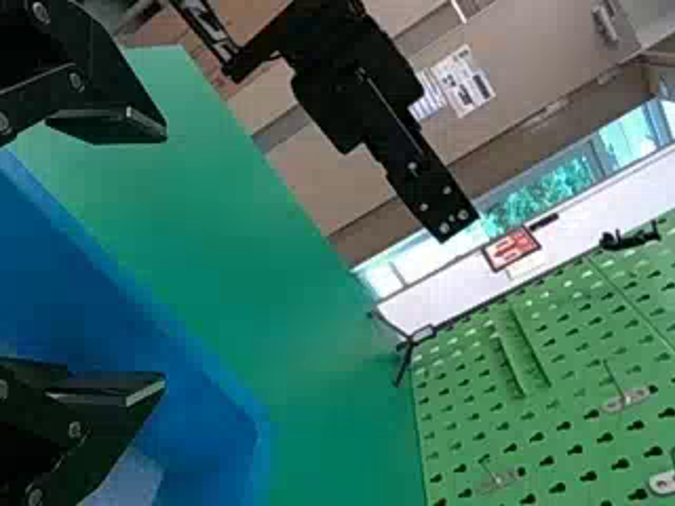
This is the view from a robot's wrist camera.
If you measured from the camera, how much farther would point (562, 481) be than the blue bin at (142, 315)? 37.2 centimeters
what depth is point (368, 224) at 258.1 centimeters
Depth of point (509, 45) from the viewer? 205.8 centimeters
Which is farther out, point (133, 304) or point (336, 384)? point (336, 384)
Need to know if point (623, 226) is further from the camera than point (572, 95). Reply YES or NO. NO
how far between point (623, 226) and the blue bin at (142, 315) 128.0 centimeters
